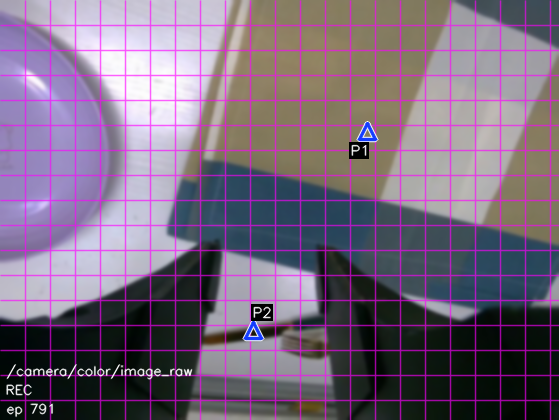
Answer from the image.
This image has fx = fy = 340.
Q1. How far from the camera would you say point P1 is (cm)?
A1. 33.8

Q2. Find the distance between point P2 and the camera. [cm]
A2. 38.2

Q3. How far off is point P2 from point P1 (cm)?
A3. 24.4

